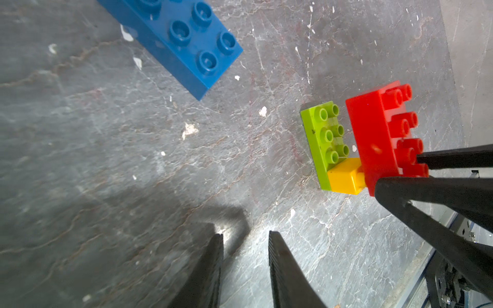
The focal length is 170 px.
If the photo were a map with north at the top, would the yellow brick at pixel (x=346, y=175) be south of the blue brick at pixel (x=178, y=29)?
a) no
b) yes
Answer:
b
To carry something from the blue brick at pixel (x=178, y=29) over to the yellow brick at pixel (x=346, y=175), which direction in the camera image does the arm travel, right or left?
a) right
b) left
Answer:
a
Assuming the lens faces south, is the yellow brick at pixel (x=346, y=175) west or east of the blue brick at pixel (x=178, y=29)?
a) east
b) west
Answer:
b
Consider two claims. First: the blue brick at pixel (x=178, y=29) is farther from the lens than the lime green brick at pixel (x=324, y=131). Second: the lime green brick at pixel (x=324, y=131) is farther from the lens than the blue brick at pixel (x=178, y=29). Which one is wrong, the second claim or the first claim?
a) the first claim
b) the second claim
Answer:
a
